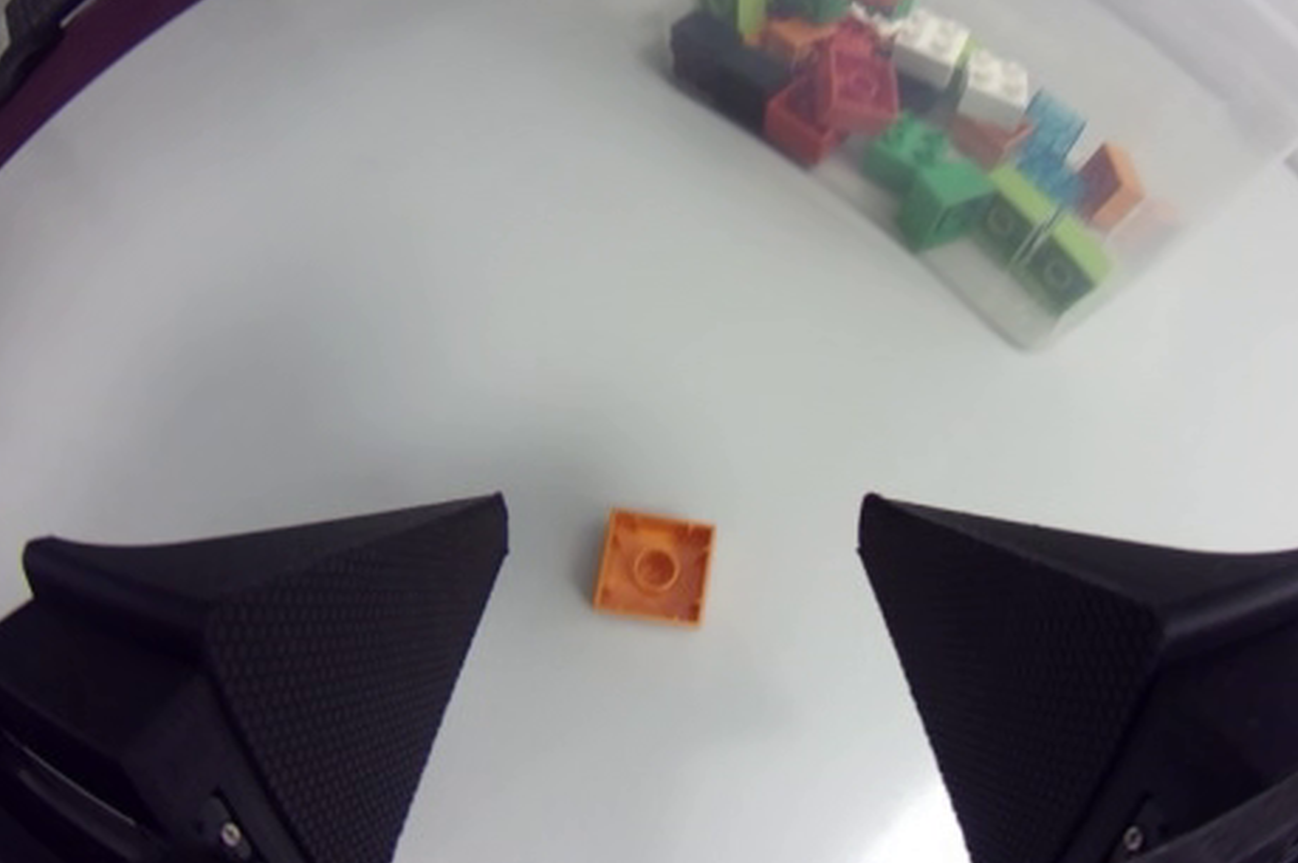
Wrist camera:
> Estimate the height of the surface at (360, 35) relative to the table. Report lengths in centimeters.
about 0.0 centimeters
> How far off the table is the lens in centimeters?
about 20.9 centimeters
